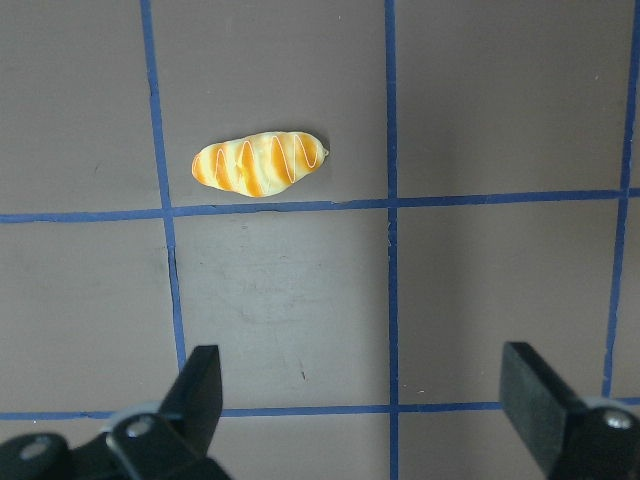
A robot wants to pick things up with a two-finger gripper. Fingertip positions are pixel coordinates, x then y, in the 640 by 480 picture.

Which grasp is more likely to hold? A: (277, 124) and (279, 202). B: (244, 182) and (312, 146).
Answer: A

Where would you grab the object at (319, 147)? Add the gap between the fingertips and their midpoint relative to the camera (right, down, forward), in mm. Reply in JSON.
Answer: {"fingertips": [[257, 123], [261, 204]], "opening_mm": 83, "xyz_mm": [-70, -76, 480]}

